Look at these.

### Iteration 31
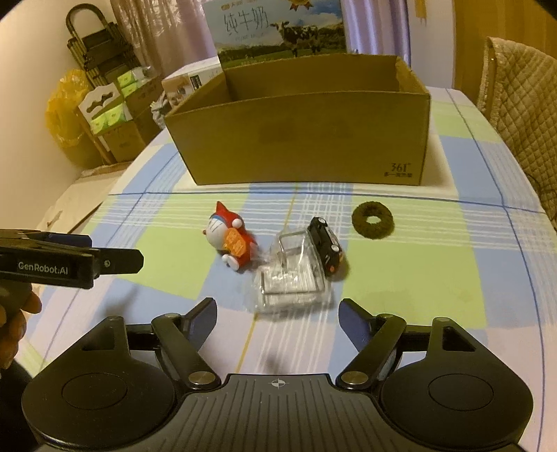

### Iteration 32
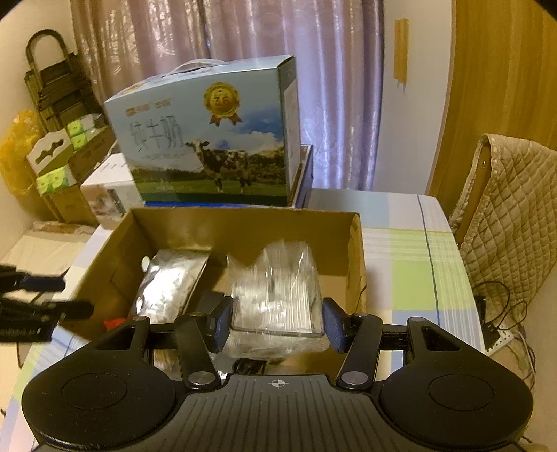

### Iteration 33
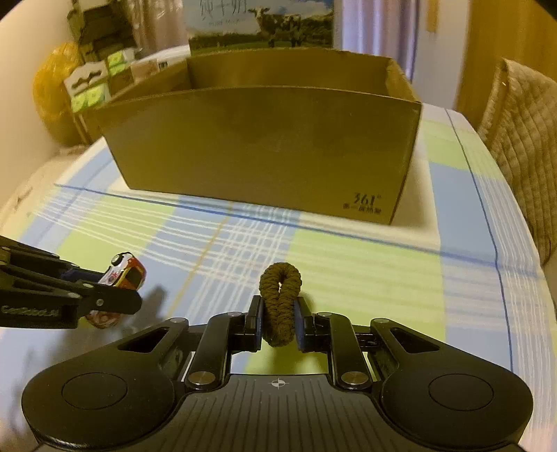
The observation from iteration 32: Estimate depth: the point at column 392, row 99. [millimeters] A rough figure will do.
825
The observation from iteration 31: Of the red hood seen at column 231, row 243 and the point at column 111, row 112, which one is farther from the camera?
point at column 111, row 112
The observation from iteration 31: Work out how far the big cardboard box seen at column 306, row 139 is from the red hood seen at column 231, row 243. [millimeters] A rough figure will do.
150
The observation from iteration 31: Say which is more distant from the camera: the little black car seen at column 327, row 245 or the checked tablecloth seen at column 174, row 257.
checked tablecloth
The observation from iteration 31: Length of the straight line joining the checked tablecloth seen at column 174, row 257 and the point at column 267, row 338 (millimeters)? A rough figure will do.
165
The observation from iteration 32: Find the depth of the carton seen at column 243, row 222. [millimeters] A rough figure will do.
339
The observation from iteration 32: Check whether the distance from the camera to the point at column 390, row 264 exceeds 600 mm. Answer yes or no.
no
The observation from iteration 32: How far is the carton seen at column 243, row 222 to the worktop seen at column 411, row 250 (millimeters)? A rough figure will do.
289
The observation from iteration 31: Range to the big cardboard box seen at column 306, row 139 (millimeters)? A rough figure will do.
291
